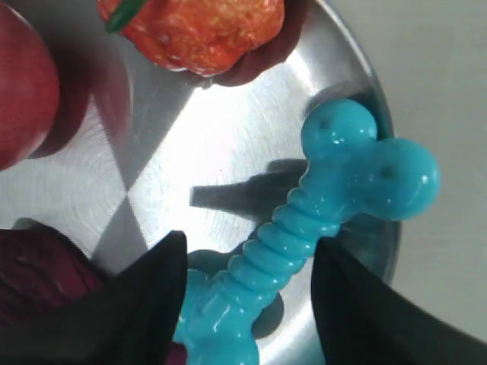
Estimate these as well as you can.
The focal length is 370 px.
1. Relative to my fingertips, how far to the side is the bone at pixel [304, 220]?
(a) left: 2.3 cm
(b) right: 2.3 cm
b
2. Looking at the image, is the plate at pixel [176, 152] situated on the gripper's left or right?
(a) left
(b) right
a
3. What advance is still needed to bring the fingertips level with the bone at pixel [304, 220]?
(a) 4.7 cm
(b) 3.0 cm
b
